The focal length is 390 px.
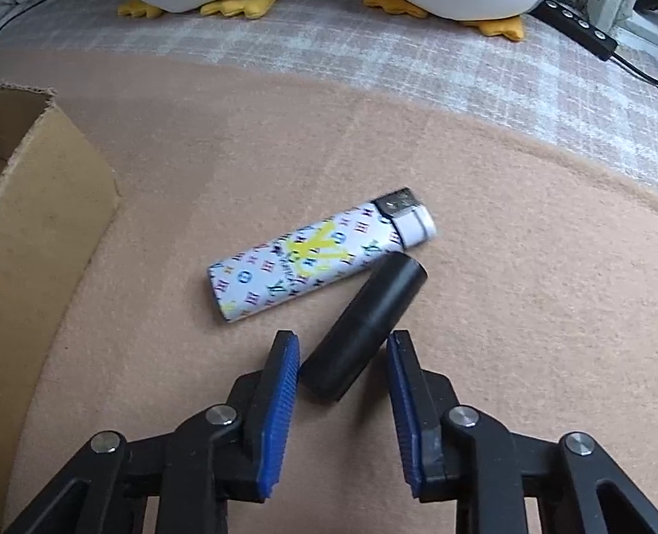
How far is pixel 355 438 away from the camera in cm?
12.0

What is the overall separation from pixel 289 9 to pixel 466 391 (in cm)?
25.0

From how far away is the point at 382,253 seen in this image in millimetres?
135

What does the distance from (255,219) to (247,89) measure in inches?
3.22

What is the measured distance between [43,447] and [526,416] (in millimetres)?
194

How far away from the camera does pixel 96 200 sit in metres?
0.144

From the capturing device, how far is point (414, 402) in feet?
0.280

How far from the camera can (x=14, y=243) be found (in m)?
0.103

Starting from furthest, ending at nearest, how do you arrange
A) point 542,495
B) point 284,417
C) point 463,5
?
1. point 463,5
2. point 284,417
3. point 542,495

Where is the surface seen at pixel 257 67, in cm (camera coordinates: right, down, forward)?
(-4.1, -11.2, 19.6)

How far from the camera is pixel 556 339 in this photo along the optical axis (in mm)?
124

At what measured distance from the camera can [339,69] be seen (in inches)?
7.45

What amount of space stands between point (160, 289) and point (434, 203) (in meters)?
0.116

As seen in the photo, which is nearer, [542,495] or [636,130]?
[542,495]

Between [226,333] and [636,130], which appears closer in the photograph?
[226,333]

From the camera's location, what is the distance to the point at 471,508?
2.16 inches

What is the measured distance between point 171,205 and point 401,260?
0.338 ft

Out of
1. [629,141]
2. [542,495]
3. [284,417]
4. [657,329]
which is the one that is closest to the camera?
[542,495]

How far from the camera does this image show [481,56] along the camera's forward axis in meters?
0.188

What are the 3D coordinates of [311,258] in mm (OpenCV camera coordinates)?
(-6, -3, 134)

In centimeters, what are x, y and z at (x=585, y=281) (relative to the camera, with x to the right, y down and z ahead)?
(10.3, 0.7, 13.2)

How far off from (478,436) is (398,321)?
0.065m

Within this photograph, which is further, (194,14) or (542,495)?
(194,14)
